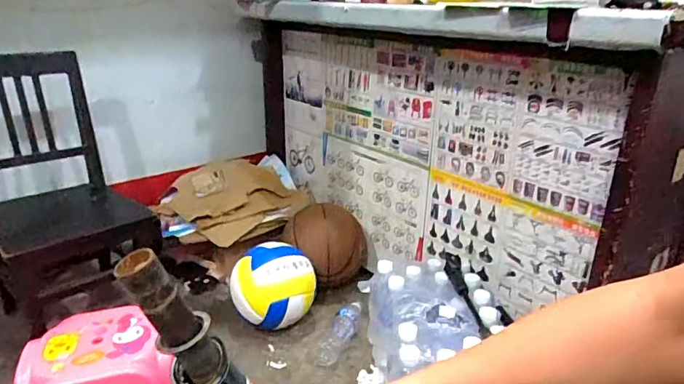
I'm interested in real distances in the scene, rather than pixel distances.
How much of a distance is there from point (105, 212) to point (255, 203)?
0.393 metres

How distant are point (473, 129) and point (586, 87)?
250 millimetres

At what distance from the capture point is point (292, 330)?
1220 mm

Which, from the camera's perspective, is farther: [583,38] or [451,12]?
[451,12]

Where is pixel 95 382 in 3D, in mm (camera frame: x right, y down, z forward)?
(-413, 320, 822)

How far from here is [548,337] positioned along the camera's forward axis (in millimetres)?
370

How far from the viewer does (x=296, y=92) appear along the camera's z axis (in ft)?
4.989

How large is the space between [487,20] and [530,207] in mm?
385

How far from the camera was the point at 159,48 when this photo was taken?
149.9 cm

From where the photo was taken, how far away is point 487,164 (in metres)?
1.030

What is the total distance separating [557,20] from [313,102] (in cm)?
87.4

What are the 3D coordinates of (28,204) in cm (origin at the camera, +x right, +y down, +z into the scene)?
(-79.8, 3.1, 124.5)

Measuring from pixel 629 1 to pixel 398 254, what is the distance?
0.776m

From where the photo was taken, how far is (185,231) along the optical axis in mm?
1363

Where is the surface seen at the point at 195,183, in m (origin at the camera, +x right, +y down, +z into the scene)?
(-0.437, -0.025, 1.462)

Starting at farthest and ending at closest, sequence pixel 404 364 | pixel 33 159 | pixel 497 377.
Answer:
1. pixel 33 159
2. pixel 404 364
3. pixel 497 377

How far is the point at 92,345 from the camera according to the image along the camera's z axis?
0.877 metres

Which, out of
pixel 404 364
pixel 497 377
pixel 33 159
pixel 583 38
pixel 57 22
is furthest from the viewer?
pixel 57 22

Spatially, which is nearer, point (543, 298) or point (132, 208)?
point (543, 298)

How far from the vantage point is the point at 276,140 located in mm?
1567

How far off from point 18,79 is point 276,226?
715 millimetres

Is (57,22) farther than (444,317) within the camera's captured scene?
Yes

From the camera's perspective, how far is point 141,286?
0.332 metres
